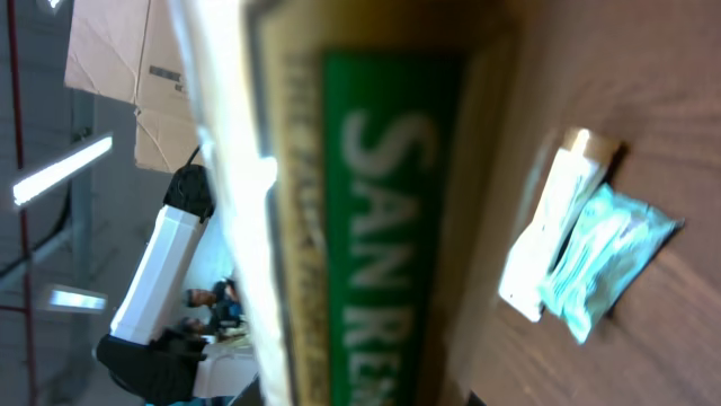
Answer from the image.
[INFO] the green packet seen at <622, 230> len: 12.5 cm
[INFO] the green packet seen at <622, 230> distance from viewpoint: 30.7 cm
